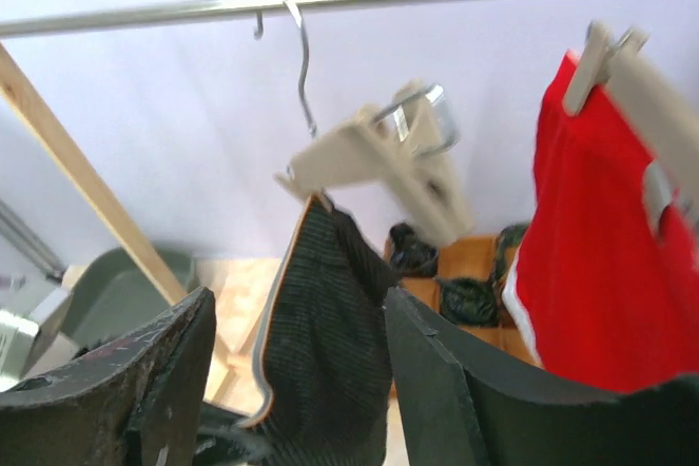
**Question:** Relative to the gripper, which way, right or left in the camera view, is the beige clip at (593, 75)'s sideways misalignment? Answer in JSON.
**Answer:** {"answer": "right"}

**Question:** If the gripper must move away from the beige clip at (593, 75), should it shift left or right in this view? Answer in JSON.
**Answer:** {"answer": "left"}

